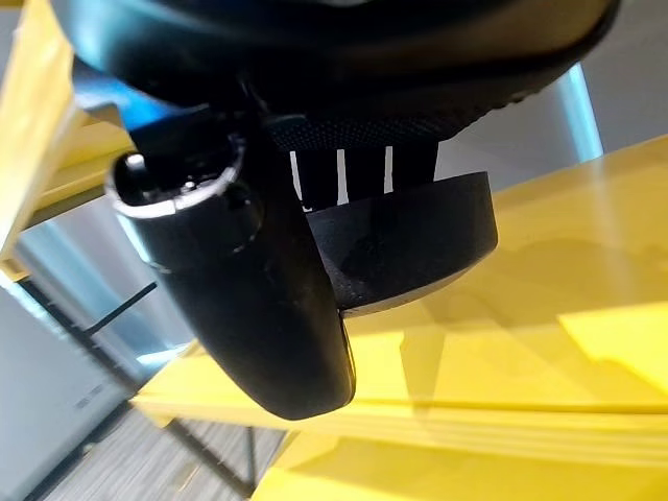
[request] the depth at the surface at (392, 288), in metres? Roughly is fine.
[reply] 0.08m
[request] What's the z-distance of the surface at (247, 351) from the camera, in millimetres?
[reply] 68mm
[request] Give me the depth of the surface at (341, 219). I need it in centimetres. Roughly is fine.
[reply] 8cm
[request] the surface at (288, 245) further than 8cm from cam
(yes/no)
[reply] no
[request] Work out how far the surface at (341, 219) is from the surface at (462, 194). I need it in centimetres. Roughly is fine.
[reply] 4cm
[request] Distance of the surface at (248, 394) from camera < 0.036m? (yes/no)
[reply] no
